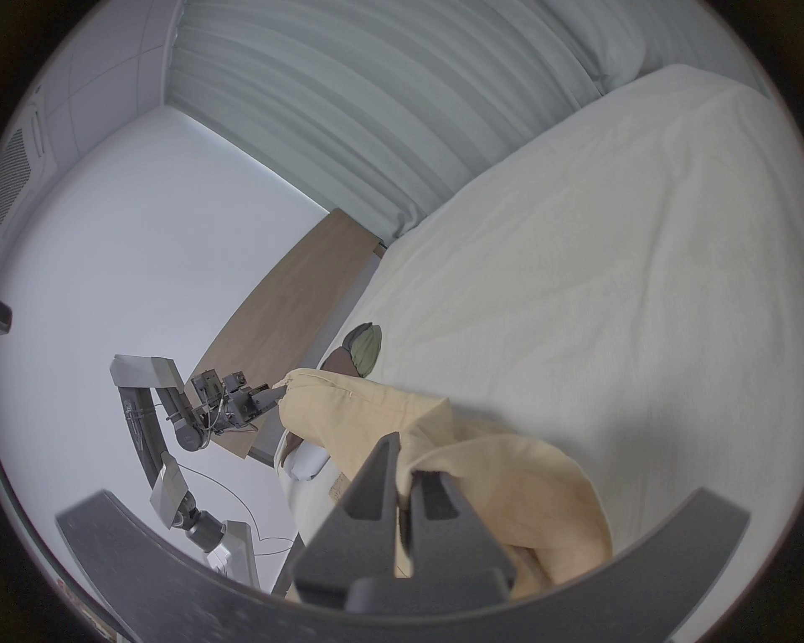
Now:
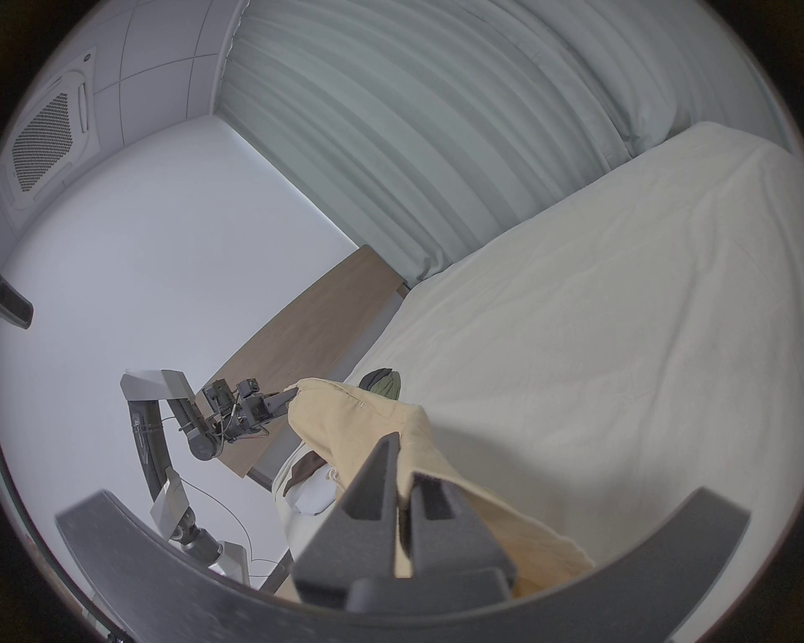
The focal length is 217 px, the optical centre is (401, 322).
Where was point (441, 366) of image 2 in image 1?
[419, 310]
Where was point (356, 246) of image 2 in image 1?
[326, 211]
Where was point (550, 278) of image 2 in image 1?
[522, 208]
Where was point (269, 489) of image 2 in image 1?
[271, 465]
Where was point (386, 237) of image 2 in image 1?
[356, 197]
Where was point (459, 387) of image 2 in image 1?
[436, 324]
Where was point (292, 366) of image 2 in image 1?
[276, 339]
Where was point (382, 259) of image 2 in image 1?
[355, 221]
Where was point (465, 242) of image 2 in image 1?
[438, 193]
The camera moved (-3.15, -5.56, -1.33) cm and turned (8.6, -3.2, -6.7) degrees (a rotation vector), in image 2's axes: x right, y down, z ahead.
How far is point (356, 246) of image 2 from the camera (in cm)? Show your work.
Match in image 1: (326, 211)
Lens distortion: too large to triangulate
Depth by eye ≈ 151.9 cm
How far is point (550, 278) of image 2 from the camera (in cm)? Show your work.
Match in image 1: (522, 208)
Lens distortion: too large to triangulate
Depth by eye ≈ 45.0 cm
